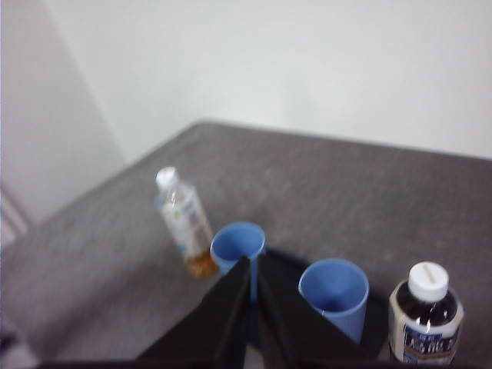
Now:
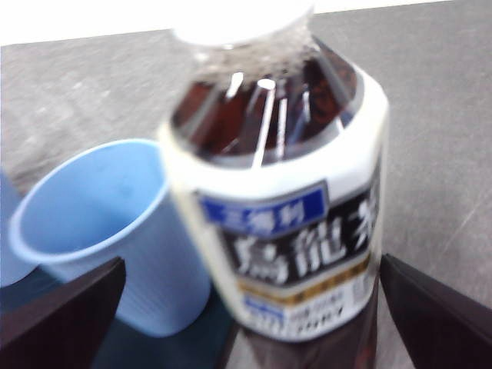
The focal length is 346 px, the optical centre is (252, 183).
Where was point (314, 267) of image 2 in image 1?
[432, 351]
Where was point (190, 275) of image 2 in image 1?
[358, 333]
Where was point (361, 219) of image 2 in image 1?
[449, 343]
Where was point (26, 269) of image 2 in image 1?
hidden
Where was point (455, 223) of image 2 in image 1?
out of view
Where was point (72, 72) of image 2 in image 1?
[264, 159]
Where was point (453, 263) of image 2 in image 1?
out of view
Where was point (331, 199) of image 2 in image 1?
[441, 337]
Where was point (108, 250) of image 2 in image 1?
[342, 318]
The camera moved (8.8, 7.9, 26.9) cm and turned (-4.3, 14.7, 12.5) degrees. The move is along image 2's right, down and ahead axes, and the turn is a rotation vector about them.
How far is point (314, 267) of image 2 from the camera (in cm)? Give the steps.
Same point in image 1: (432, 351)
Lens distortion: small
Without the rotation = (432, 351) rotated by (4.3, -14.7, -12.5) degrees = (352, 277)
Disparity in x = 352 - 314 = 38 px
Pixels from centre = 352 - 252 = 100 px
Depth = (focal length · move right - pixels from centre · move ahead) / disparity = (346 · 8.8 - 100 · 26.9) / 38 = (3044.8 - 2690) / 38 = 354.8 / 38 = 9.3 cm
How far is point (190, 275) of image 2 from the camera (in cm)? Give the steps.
Same point in image 1: (358, 333)
Lens distortion: small
Without the rotation = (358, 333) rotated by (4.3, -14.7, -12.5) degrees = (290, 281)
Disparity in x = 290 - 190 = 100 px
Pixels from centre = 290 - 252 = 38 px
Depth = (focal length · move right - pixels from centre · move ahead) / disparity = (346 · 8.8 - 38 · 26.9) / 100 = (3044.8 - 1022.2) / 100 = 2022.6 / 100 = 20.2 cm
